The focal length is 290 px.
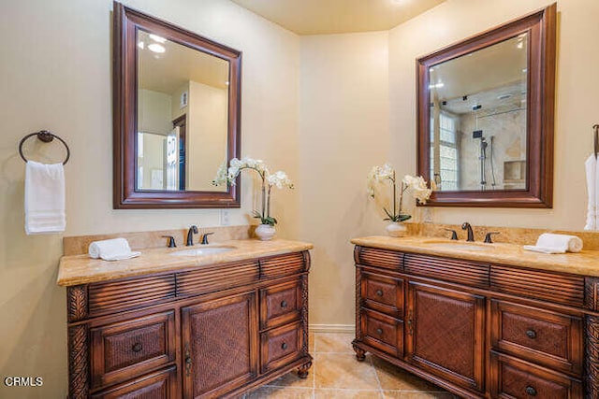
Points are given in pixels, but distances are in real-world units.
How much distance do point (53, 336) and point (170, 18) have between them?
80.2 inches

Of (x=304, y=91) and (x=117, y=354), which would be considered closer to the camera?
(x=117, y=354)

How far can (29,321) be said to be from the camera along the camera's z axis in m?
1.51

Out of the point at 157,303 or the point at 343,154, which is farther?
the point at 343,154

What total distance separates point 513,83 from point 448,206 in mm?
922

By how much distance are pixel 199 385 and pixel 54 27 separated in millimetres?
2050

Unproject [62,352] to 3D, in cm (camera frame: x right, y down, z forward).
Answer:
(-128, 83, 158)

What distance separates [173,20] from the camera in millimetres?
1986

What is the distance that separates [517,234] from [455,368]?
94 cm

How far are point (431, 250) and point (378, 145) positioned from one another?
1216 millimetres

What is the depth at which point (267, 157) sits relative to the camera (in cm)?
254

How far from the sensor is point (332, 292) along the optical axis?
2.75 metres

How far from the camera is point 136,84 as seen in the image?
1811 mm

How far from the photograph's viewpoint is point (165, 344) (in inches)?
55.7

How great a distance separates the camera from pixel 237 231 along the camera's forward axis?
229 cm

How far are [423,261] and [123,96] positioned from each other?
2087 millimetres

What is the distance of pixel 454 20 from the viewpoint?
2.27 meters

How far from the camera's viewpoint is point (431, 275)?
182 cm

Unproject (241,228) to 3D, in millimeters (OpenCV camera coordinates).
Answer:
(-452, 228, 2312)

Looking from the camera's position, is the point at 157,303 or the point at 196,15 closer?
the point at 157,303

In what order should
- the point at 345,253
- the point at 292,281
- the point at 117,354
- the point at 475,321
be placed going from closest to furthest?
the point at 117,354
the point at 475,321
the point at 292,281
the point at 345,253

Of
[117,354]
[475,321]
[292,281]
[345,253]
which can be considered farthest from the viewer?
[345,253]

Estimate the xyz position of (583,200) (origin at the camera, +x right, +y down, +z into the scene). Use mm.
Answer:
(1636, 5, 1697)
